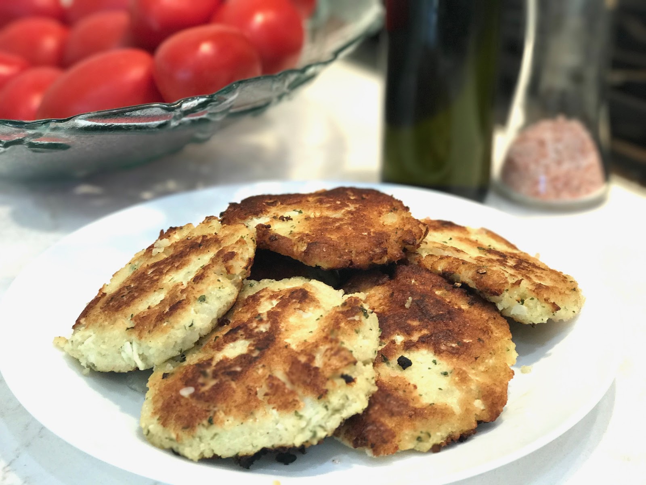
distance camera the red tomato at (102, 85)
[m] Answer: 0.465m
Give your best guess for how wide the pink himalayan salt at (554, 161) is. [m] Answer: 0.052m
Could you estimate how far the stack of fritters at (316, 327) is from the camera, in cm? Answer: 33.2cm
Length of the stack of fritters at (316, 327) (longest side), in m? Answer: 0.184m
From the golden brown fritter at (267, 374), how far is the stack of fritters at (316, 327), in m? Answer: 0.026m
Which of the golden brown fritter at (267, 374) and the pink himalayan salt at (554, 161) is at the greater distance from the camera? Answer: the pink himalayan salt
